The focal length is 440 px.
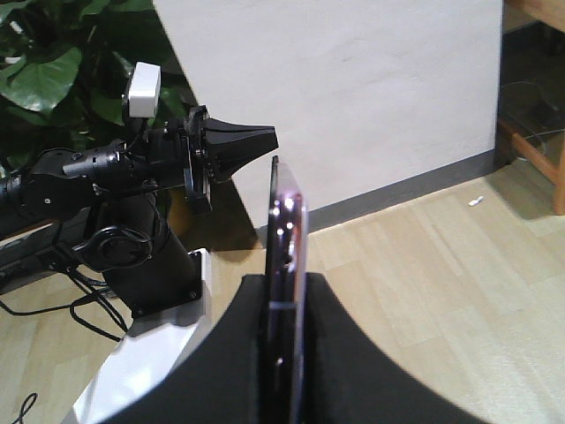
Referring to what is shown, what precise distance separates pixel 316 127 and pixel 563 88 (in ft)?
3.949

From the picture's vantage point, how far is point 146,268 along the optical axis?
0.485m

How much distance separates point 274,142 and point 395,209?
48.71 inches

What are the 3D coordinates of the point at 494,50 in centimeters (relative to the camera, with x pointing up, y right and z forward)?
(43.9, 62.6, 129.6)

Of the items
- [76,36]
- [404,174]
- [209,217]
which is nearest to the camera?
[76,36]

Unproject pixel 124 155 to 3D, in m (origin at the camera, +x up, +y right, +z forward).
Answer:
(0.042, -0.151, 0.418)

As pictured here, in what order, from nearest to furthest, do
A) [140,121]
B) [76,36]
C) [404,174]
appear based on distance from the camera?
[140,121]
[76,36]
[404,174]

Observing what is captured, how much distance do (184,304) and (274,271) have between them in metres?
0.489

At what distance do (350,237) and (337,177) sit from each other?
23.0 cm

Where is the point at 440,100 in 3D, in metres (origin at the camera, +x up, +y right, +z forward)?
(0.311, 0.496, 1.372)

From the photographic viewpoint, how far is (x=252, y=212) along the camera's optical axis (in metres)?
1.527

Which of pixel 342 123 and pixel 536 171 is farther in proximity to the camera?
pixel 536 171

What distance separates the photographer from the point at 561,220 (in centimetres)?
138.9

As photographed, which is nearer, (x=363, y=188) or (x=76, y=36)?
(x=76, y=36)

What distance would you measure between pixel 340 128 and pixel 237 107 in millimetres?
334

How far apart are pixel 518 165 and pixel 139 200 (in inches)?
60.36

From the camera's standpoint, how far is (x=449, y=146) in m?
1.492

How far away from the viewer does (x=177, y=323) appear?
54.5 cm

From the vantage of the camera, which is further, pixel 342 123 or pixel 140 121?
pixel 342 123

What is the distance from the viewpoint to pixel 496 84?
135.5 cm

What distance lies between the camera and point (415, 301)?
1.316 m

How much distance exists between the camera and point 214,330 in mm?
87

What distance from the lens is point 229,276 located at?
62.57 inches
